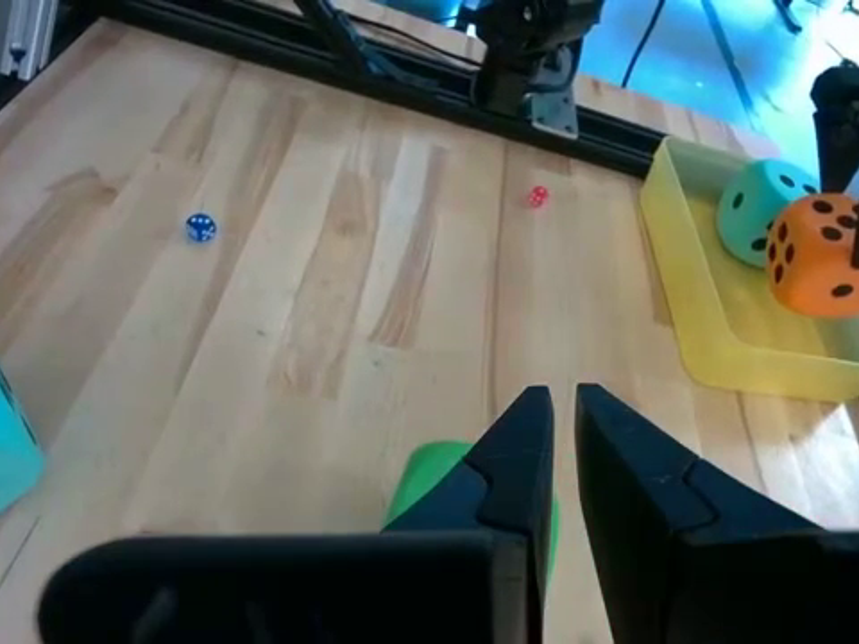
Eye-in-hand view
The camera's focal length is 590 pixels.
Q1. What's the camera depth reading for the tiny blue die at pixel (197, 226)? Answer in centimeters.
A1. 39.5 cm

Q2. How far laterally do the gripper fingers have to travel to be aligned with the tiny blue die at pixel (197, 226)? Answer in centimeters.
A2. 23.0 cm to the left

